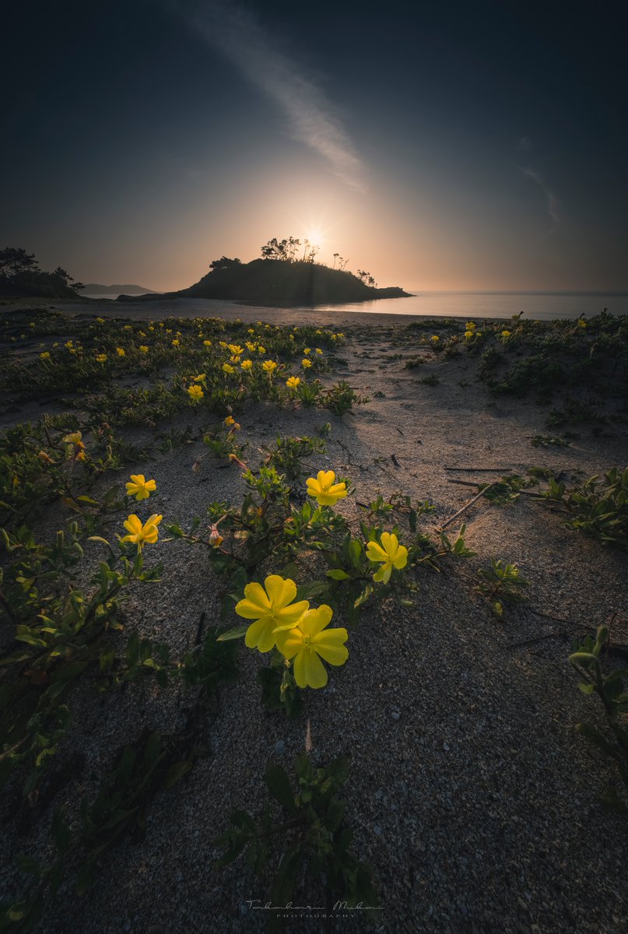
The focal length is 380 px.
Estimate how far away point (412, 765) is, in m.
0.299
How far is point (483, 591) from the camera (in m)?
0.430
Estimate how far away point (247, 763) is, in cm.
30.6
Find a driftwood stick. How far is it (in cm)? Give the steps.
Position in the image: (492, 485)
Opposite edges: (447, 479), (543, 496)
Size in pixels = sqrt((543 - 447)^2 + (496 - 479)^2) = 97 px
Actual size ≈ 16.8 cm
Distance from the camera = focal length * actual size / size in pixels = 380 * 16.8 / 97 = 65.8 cm
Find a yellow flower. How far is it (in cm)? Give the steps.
Position in the image: (313, 646)
Opposite edges: (307, 686), (319, 606)
Size in pixels = sqrt((319 - 307)^2 + (686 - 606)^2) = 81 px
Actual size ≈ 6.0 cm
Distance from the camera = focal length * actual size / size in pixels = 380 * 6.0 / 81 = 28.1 cm
